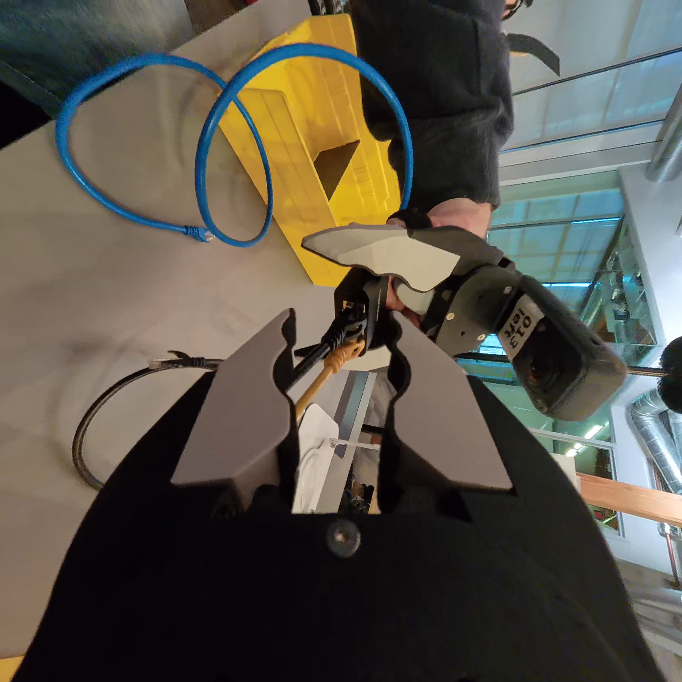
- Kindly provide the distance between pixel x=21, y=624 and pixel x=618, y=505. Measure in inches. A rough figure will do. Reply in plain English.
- In the real scene, pixel x=21, y=624 and pixel x=618, y=505 are separated by 122 in, point to point.
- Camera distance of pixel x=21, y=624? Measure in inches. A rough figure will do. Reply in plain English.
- The estimated depth of pixel x=21, y=624 from the camera is 8 in.
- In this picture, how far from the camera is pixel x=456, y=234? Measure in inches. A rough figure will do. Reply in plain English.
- The z-distance from the camera to pixel x=456, y=234 is 6 in.
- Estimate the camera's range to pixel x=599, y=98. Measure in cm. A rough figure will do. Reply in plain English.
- Relative to the camera, pixel x=599, y=98 sits at a depth of 369 cm.
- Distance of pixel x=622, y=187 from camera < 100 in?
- Nope
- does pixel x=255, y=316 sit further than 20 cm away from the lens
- Yep
